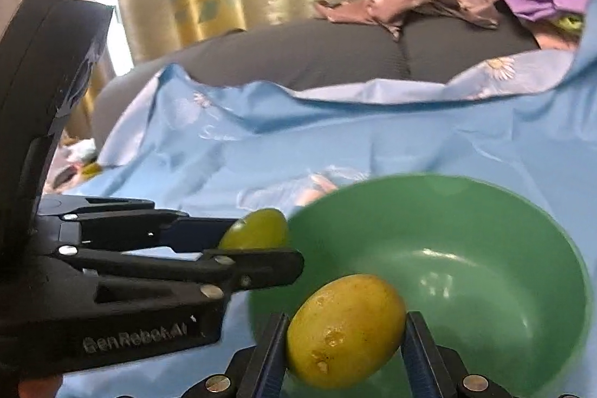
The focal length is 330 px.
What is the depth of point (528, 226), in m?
0.219
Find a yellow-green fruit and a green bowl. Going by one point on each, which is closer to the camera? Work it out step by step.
Yellow-green fruit: at (346, 331), depth ≈ 9.8 cm
Green bowl: at (494, 277), depth ≈ 24.9 cm
Compare the depths: 9.8 < 24.9
Closer: yellow-green fruit
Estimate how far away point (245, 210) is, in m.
0.372
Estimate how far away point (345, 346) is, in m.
0.097
